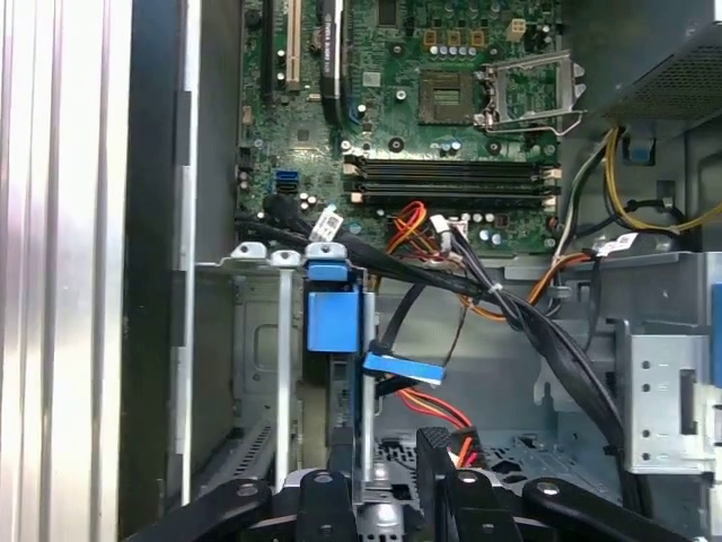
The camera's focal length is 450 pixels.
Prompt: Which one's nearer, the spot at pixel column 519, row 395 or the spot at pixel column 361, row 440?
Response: the spot at pixel column 361, row 440

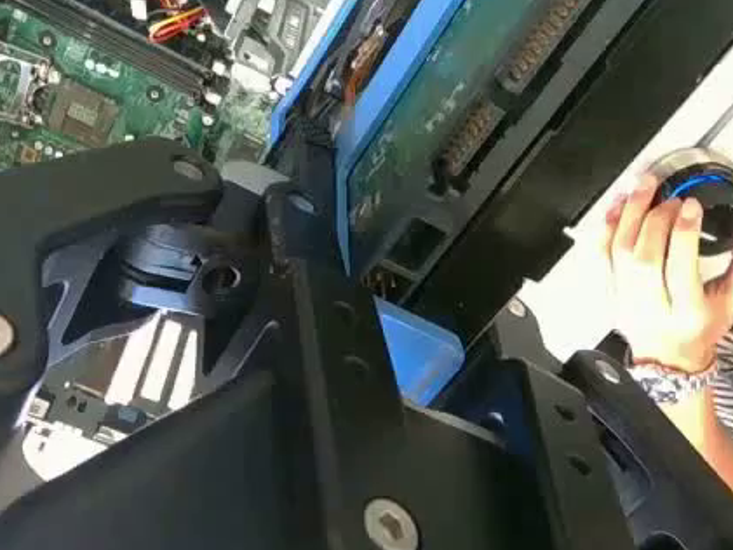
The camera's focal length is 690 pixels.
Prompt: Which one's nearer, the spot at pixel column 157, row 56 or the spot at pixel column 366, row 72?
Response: the spot at pixel column 366, row 72

